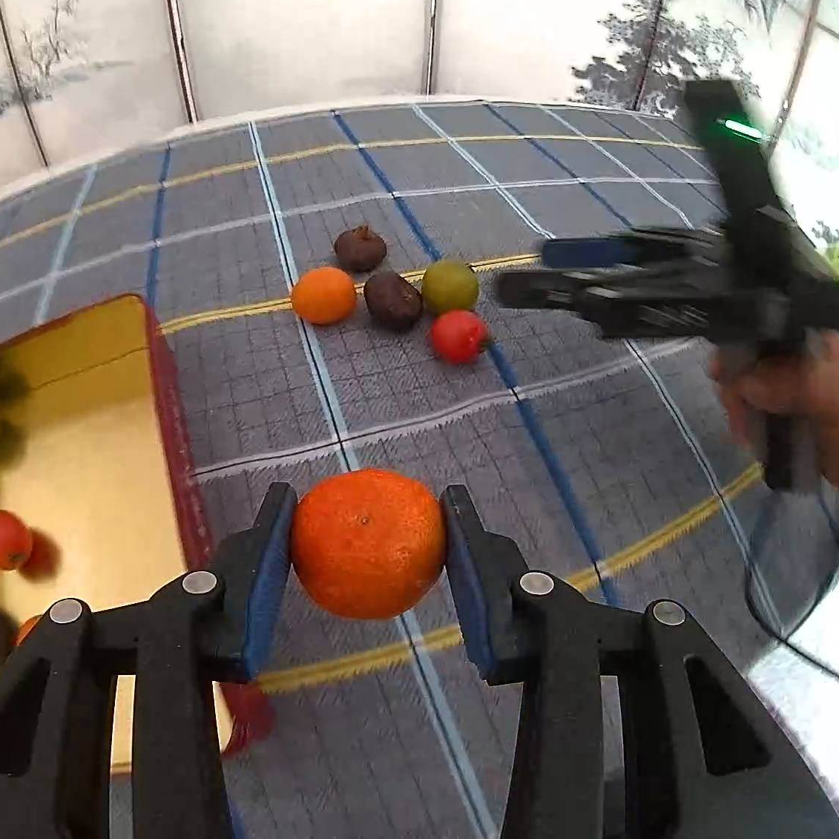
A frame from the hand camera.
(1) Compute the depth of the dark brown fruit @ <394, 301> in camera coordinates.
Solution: 26.4 cm
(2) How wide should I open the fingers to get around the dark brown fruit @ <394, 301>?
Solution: 3.9 cm
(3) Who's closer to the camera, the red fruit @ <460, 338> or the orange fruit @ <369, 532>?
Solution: The orange fruit
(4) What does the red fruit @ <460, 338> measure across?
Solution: 3.3 cm
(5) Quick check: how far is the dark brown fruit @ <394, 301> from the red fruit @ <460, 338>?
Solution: 4.5 cm
